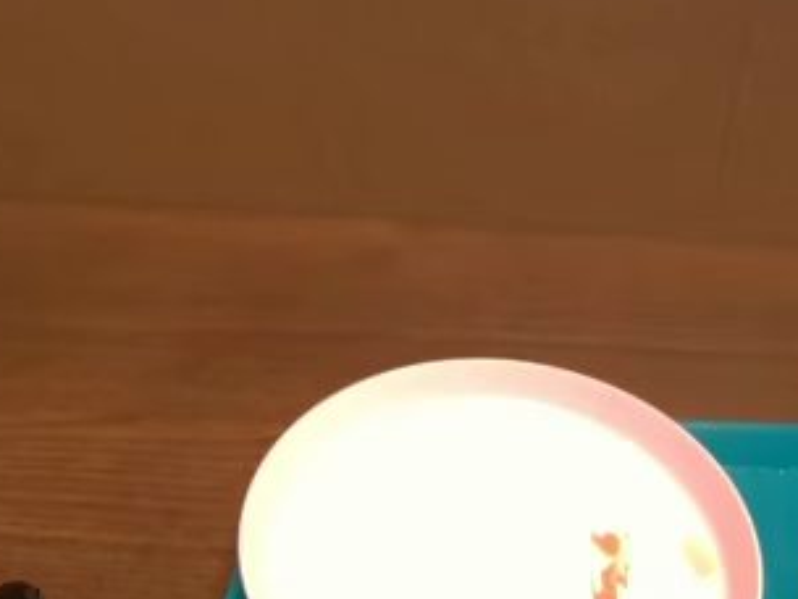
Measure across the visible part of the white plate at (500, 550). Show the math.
True span: about 18.3 cm
Edges: (240, 560), (759, 560)
Span in the image = 759 - 240 = 519 px
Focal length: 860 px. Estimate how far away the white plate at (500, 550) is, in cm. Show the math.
Depth = focal length * true span / span in the image = 860 * 18.3 / 519 = 30.3 cm
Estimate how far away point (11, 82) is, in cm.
57.9
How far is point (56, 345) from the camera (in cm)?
45.1
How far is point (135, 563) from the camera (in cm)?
32.3
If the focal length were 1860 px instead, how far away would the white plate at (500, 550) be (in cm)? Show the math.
Depth = focal length * true span / span in the image = 1860 * 18.3 / 519 = 65.6 cm
